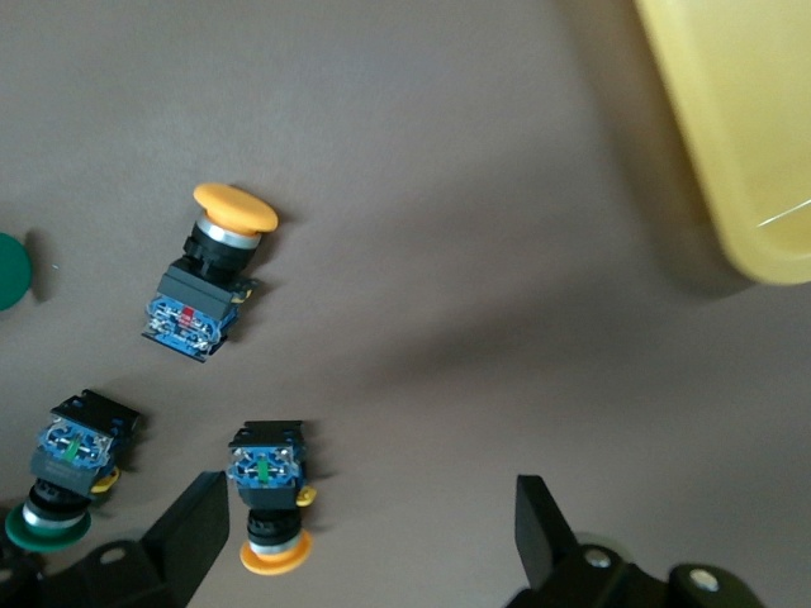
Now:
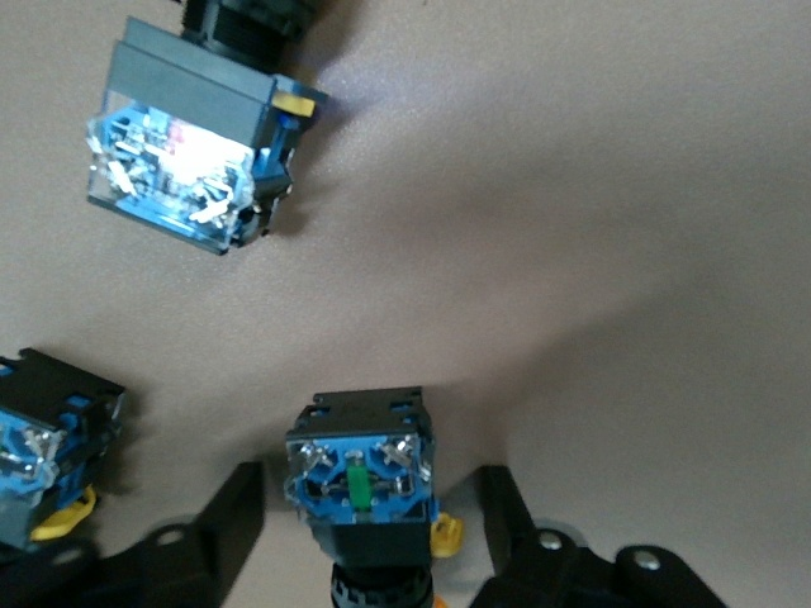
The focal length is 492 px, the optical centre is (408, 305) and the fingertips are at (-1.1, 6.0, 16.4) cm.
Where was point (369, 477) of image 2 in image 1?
[268, 466]
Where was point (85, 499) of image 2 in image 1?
[114, 473]
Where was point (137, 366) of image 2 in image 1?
[148, 401]
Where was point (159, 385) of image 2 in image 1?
[159, 412]
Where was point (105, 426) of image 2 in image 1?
[129, 434]
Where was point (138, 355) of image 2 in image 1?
[150, 395]
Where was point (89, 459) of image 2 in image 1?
[118, 452]
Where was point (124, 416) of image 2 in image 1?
[137, 428]
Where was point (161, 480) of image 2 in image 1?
[155, 464]
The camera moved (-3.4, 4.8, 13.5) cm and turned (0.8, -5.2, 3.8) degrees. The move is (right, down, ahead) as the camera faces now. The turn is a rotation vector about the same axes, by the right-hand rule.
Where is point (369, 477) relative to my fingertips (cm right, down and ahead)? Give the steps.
Match in image 1: (268, 466)
Lens distortion: too large to triangulate
Depth by eye: about 11.8 cm
Right of the camera = (x - centre x) * depth / focal length = (369 - 408) * 11.8 / 492 = -0.9 cm
Down from the camera = (y - centre y) * depth / focal length = (477 - 305) * 11.8 / 492 = 4.1 cm
Offset = (right, down, depth) - fingertips = (-0.9, 4.1, 11.8) - (-1.1, 6.0, 16.4) = (0.2, -1.9, -4.6) cm
Between the fingers? no
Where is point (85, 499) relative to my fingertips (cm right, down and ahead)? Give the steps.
Match in image 1: (114, 473)
Lens distortion: small
Corrected for the turn = (114, 473) rotated by (-0.8, 5.2, -3.8) degrees = (182, 490)
Shift in x = 182 - 85 = 97 px
Pixels from centre = 182 - 408 = -226 px
Depth = (focal length * move right - pixels from centre * move ahead) / shift = (492 * (-3.4) - (-226) * 13.5) / 97 = (-1672.8 - (-3051)) / 97 = 1378.2 / 97 = 14.2 cm
Right of the camera: about -9.5 cm
Down from the camera: about 5.7 cm
Offset = (right, down, depth) - fingertips = (-9.5, 5.7, 14.2) - (-1.1, 6.0, 16.4) = (-8.4, -0.3, -2.2) cm
Between the fingers? no
